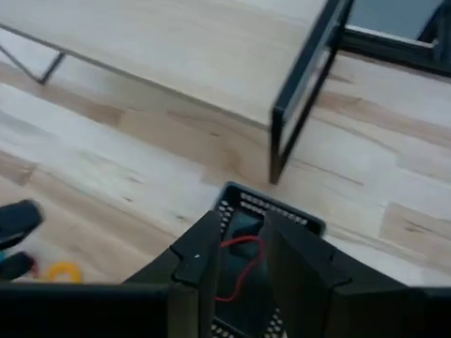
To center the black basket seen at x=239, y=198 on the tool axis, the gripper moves 1.7 centimeters to the right and 9.5 centimeters down.
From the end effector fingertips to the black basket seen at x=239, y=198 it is 23.6 centimeters.
